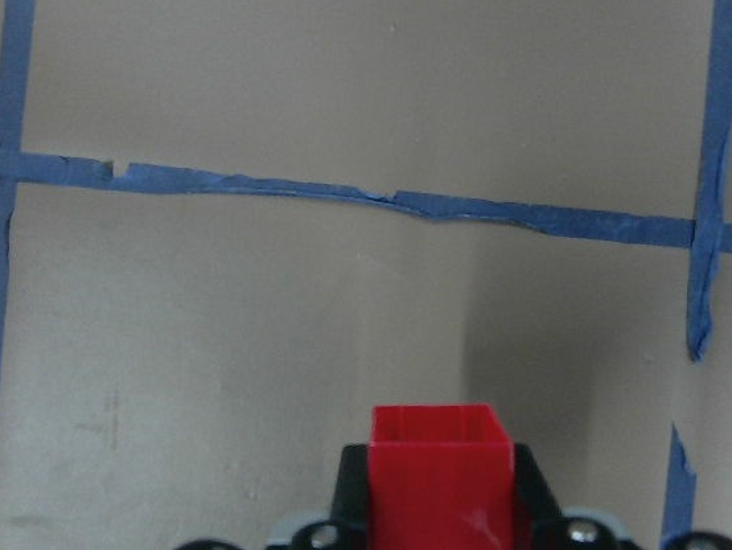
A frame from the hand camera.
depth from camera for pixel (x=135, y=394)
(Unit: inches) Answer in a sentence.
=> The distance between the lens and pixel (x=135, y=394) is 8.4 in.
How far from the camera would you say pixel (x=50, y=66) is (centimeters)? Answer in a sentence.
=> The camera is separated from pixel (x=50, y=66) by 20.7 cm.
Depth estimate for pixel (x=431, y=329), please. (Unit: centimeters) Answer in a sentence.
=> The depth of pixel (x=431, y=329) is 20.7 cm.
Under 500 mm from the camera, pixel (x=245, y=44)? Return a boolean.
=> true
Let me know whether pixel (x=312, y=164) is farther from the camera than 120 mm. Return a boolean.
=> true
